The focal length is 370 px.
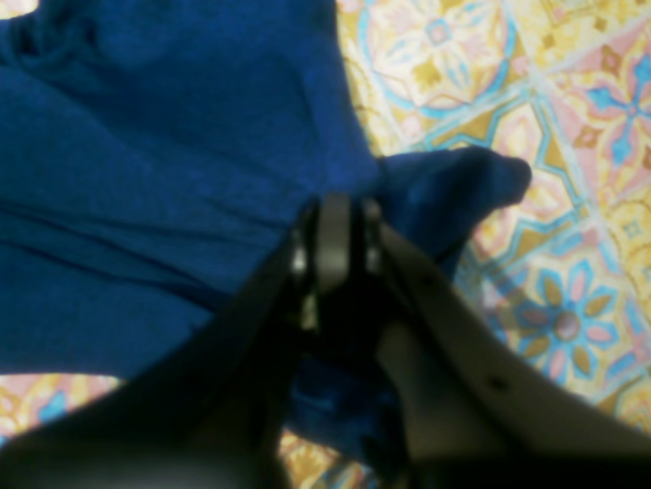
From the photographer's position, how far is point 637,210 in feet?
0.692

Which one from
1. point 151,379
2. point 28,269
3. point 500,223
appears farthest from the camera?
point 500,223

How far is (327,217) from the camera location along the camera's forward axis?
0.345 ft

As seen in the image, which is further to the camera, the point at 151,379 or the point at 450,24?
the point at 450,24

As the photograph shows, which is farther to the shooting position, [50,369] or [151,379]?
[50,369]

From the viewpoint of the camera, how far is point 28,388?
0.599ft

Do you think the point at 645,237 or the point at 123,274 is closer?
the point at 123,274

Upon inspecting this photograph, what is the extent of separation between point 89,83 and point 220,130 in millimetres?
60

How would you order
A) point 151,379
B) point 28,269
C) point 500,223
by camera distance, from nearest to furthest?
point 151,379, point 28,269, point 500,223

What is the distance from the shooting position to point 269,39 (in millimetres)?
174

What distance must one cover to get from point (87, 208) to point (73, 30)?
87 mm

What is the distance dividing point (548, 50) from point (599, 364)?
185mm

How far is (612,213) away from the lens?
0.689 ft

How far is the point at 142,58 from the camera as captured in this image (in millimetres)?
175

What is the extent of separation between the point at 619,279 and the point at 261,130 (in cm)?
22.1

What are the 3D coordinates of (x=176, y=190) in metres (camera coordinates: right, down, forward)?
(-0.067, -0.024, 0.172)

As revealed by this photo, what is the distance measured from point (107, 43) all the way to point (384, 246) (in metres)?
0.173

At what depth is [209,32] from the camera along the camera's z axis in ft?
0.579

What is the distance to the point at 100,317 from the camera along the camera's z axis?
16.7 cm

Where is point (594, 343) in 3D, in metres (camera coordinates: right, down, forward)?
(0.159, 0.058, 0.211)

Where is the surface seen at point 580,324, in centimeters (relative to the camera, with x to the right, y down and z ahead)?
(15.0, 4.7, 21.0)

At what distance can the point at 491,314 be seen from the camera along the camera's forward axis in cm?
20.5

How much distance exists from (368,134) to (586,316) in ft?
0.544
